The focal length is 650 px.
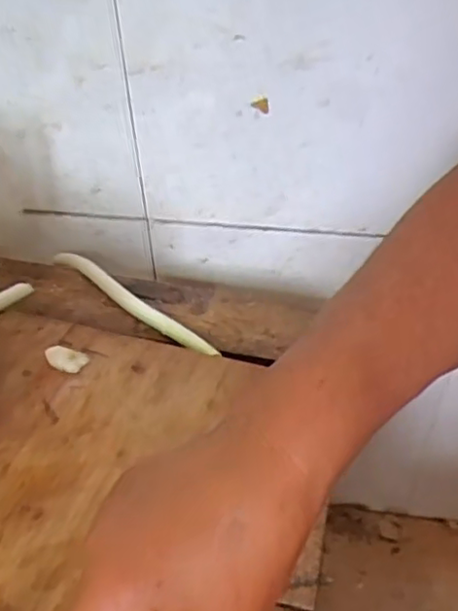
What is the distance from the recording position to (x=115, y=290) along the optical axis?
1.765 ft

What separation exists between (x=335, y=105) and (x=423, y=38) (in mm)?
73

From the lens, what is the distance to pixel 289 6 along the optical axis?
0.438 m

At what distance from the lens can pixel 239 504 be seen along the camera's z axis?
23.7 centimetres

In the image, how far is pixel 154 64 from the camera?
0.474m

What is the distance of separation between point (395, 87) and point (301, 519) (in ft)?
1.115

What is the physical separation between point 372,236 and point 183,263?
175 millimetres

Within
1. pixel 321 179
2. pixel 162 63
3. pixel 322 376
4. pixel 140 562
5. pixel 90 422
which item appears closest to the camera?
pixel 140 562

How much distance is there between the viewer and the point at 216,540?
0.233 m

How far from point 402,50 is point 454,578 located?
620mm

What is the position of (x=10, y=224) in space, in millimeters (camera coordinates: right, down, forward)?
(-184, -68, 543)

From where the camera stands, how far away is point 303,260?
58.1cm

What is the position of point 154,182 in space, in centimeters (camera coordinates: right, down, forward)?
(-6.4, -10.5, 54.9)

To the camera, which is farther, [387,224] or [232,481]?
[387,224]

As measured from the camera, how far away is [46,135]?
0.530m

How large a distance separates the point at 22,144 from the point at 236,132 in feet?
0.592

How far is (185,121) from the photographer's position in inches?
19.81

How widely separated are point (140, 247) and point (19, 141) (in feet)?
0.448

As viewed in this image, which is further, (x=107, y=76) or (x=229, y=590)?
(x=107, y=76)

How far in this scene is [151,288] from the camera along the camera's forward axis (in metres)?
0.544

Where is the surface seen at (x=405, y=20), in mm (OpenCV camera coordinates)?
(119, -191, 435)

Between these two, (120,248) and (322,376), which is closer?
(322,376)

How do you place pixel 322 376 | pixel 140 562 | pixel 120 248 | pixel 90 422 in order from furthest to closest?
pixel 120 248 > pixel 90 422 > pixel 322 376 > pixel 140 562
